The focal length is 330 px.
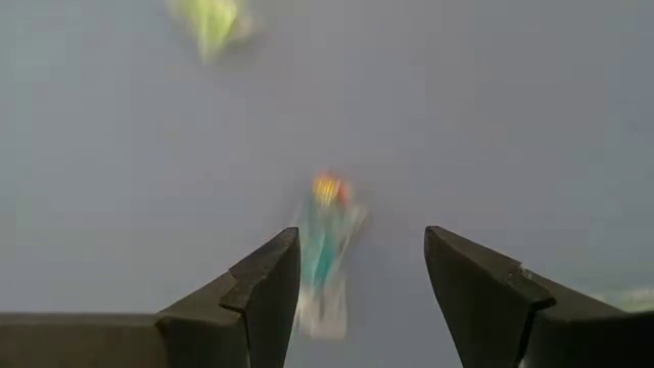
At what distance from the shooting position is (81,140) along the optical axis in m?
0.17

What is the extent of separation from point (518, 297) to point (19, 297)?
201 mm

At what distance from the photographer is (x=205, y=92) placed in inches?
6.92

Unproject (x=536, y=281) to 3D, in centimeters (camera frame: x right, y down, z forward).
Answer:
(4.2, 1.9, 6.7)

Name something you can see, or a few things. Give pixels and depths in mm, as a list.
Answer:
- teal-wrapped sweet (326,250): 143 mm

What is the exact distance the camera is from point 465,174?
0.16m

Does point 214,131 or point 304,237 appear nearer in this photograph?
point 304,237

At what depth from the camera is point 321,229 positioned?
14.4cm

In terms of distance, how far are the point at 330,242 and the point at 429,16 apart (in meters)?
0.14

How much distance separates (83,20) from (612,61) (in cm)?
29.5

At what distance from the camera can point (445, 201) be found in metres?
0.16

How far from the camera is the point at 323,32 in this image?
0.18m

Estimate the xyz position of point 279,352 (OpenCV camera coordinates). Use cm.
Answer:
(-1.3, 4.3, 8.6)

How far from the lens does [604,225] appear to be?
15.1cm

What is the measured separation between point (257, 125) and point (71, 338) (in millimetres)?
144

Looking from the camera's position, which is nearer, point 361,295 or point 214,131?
point 361,295

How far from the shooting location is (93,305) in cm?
14.9
